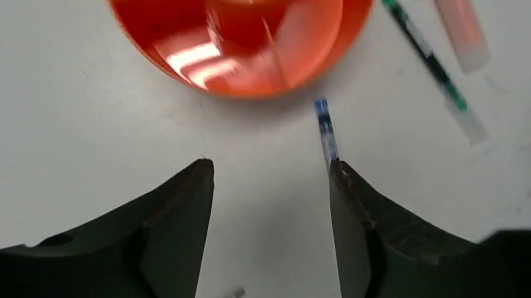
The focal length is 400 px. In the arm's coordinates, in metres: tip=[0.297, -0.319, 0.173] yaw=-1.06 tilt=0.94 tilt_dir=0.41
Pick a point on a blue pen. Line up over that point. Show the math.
Blue pen: pixel (328, 140)
Going straight down, the gripper lands at: (250, 154)
Offset right in the picture ≈ 0.060 m
Offset up in the picture ≈ 0.010 m
Picture right, in the arm's axes = (cos(yaw), sin(yaw)) = (cos(-1.06), sin(-1.06)) = (0.489, -0.872)
Picture up, in the arm's axes = (-sin(yaw), cos(yaw)) = (0.872, 0.489)
Move = offset right × picture right + offset up × picture up = 0.060 × (0.489, -0.872) + 0.010 × (0.872, 0.489) = (0.038, -0.047) m
Goal = tip + move = (0.297, -0.319) + (0.038, -0.047) = (0.335, -0.366) m
Length of the move = √(0.038² + (-0.047)²) = 0.060 m
Already lined up (within 0.02 m)? 0.060 ≥ 0.02, so no
